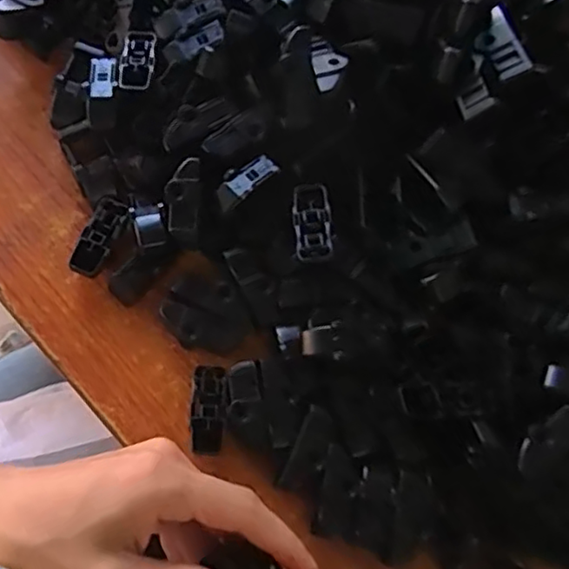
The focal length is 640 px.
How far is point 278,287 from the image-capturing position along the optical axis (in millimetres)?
347

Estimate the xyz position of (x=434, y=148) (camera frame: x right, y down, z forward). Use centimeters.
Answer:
(7.4, -6.9, 35.9)

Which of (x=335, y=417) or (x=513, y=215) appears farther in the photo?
(x=513, y=215)

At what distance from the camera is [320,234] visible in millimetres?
342

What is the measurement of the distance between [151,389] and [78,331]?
0.172 feet

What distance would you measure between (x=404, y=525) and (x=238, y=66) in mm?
256

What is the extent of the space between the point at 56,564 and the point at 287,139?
0.243 meters

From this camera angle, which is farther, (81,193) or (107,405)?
(81,193)

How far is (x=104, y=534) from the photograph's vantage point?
0.735ft

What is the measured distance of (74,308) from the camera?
34.1cm

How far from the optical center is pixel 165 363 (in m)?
0.340

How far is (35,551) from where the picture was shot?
0.220 metres

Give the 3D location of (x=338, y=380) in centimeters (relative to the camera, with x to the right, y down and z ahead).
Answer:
(2.6, 5.1, 33.9)

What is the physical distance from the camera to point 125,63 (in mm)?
352

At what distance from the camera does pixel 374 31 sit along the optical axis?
1.211 feet

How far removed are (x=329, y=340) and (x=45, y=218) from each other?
6.93 inches

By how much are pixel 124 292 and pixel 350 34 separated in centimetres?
18.6

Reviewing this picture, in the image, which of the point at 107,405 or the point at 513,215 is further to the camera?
the point at 513,215

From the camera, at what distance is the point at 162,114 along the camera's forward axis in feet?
1.136

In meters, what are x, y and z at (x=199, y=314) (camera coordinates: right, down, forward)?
(-0.047, 0.017, 0.337)

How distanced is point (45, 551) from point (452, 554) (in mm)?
203
